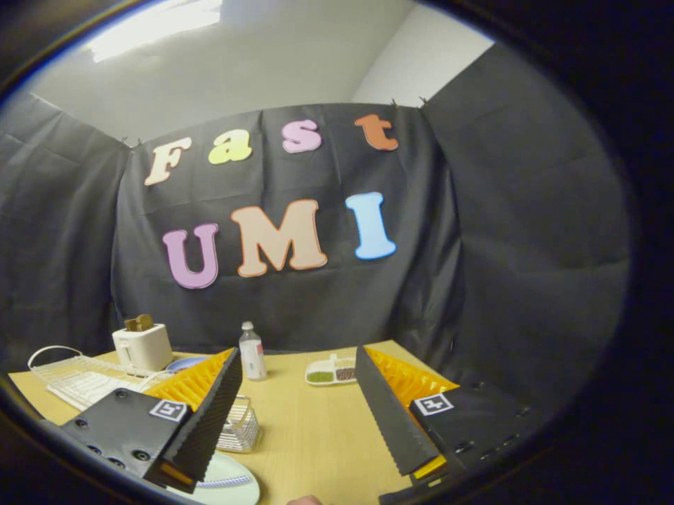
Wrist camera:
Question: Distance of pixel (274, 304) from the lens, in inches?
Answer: around 35.1 inches

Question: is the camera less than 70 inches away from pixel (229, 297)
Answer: yes

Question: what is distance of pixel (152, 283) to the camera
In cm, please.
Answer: around 85.5 centimetres

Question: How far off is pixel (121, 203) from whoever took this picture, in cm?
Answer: around 85.3 centimetres

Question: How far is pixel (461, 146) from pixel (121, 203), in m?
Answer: around 1.827 metres

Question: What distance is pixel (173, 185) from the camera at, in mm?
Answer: around 953 millimetres

